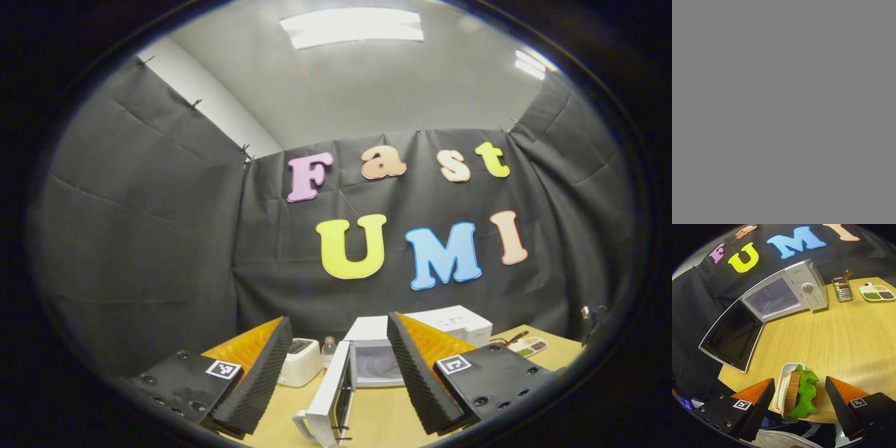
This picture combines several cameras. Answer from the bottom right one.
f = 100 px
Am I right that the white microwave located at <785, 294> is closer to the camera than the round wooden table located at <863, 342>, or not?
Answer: No
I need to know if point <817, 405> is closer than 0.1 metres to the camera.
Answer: No
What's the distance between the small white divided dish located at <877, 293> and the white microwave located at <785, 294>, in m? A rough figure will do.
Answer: Close to 0.44 metres.
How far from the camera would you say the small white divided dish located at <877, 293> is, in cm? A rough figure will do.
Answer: Maybe 23 centimetres.
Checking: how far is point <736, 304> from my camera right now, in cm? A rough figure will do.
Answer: Point <736, 304> sits about 45 centimetres away.
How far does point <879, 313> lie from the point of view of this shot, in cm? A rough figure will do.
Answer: It's 21 centimetres away.
